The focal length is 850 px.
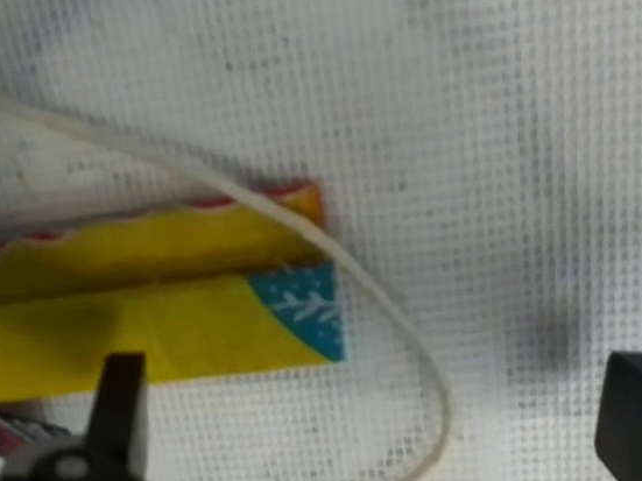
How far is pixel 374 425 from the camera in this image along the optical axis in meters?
0.193

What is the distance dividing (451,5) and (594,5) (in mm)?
24

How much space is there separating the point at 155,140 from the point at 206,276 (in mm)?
29

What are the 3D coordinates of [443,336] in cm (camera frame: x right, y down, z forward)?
(2.5, 2.0, 18.3)

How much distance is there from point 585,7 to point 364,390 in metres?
0.088

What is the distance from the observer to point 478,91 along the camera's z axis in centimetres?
16.2

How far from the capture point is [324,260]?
6.71 inches

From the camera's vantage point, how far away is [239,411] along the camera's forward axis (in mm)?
193

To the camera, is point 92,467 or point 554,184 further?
point 554,184

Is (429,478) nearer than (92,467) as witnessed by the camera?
No

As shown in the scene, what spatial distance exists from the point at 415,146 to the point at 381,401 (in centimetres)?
5.9

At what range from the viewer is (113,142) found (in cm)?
16.5

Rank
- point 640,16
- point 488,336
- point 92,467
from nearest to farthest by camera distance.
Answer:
point 92,467, point 640,16, point 488,336

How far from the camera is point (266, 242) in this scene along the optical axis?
169 mm

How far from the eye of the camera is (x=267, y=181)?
0.169 m

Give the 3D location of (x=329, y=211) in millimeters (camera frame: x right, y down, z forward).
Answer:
(1, -6, 172)

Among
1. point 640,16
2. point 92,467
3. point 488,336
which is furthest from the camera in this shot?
point 488,336

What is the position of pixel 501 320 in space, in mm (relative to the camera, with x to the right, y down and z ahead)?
(37, 17, 182)

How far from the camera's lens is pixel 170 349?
17.4cm

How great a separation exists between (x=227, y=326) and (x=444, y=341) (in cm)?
4.6

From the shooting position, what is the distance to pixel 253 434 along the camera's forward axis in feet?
0.642

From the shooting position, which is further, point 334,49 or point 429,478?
point 429,478

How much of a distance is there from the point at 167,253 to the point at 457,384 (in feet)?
0.225
